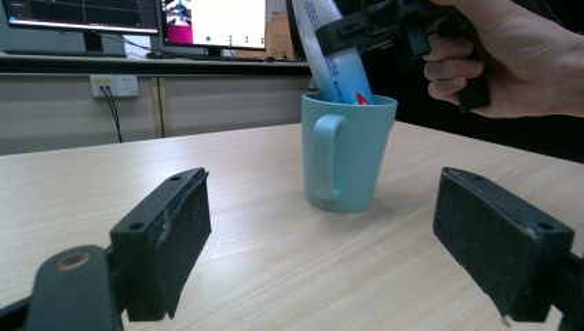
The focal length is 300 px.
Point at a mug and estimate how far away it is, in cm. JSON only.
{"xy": [346, 128], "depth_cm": 24.0}
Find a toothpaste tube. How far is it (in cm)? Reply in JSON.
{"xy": [338, 69], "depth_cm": 25.3}
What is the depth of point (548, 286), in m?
0.062
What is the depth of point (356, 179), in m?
0.262
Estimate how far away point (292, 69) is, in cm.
138.0
